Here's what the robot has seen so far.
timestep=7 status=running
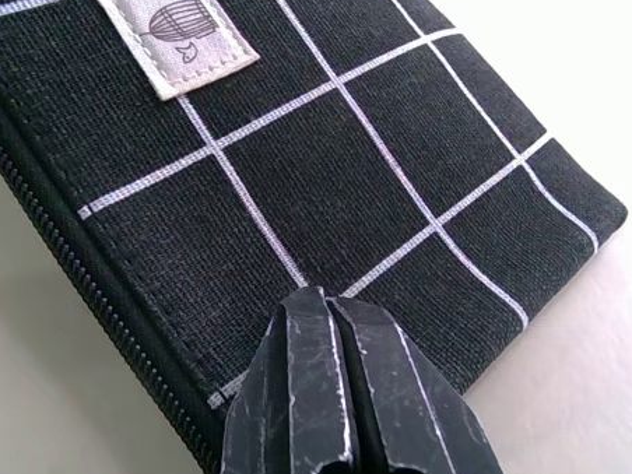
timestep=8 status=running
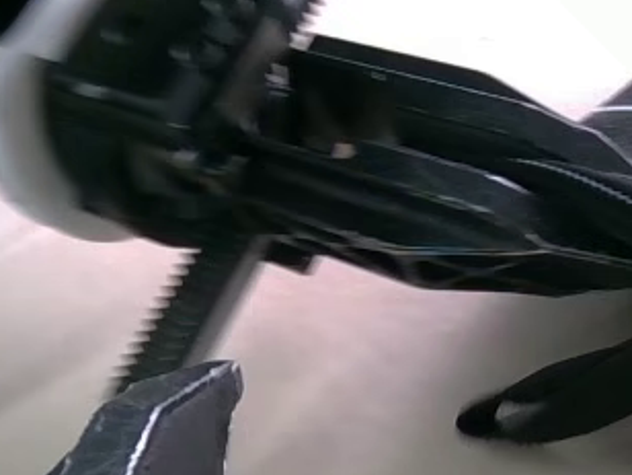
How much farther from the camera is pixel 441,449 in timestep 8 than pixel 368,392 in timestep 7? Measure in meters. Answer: 0.098 m.
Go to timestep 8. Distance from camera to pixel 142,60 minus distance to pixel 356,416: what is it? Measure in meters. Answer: -0.042 m.
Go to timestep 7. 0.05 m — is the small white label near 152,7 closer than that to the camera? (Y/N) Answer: N.
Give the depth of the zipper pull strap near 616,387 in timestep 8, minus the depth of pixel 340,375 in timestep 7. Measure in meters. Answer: 0.058 m.
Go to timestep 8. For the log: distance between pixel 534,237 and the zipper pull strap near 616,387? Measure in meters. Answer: 0.028 m.
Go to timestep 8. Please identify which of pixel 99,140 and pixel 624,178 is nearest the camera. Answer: Pixel 624,178.
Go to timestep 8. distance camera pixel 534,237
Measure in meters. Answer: 0.124 m.
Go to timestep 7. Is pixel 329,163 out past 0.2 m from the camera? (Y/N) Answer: N.
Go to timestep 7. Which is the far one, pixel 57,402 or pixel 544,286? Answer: Pixel 544,286.
